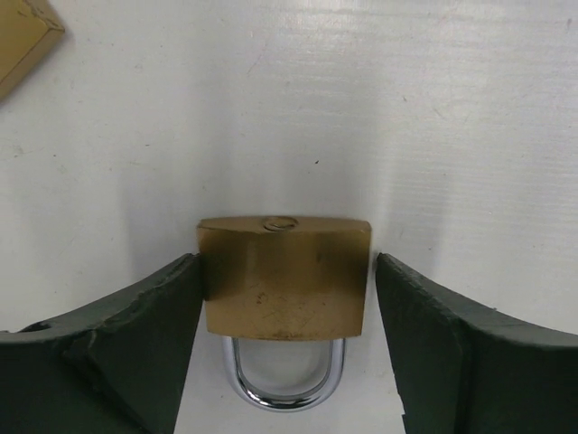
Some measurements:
**Find out if the spot at (238,302) is farther than 70 millimetres from the camera
Reply YES or NO.**
YES

**From the camera, how far is the spot at (341,268)?**
135 millimetres

**Quick one: depth of the spot at (124,216)?**
148 millimetres

